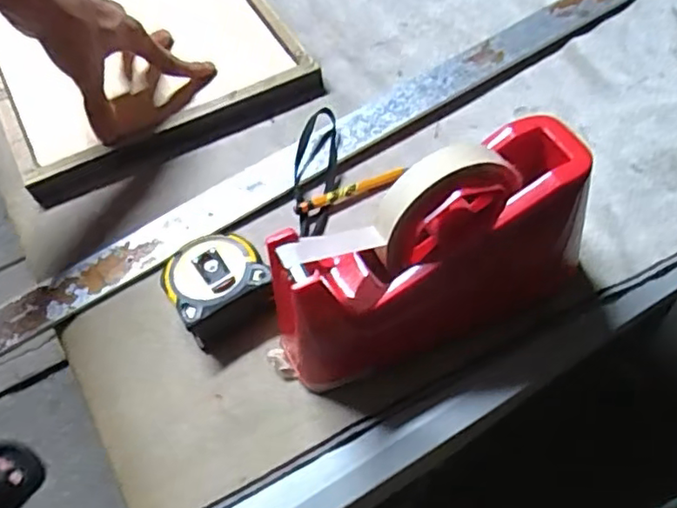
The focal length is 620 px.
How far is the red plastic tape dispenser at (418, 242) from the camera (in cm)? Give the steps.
Opposite edges: (277, 324), (591, 175)
True span ≈ 21.2 cm
Span in the image = √((591 - 277)² + (324 - 175)²) = 348 px
Distance = focal length · true span / span in the image = 620 · 21.2 / 348 = 37.8 cm
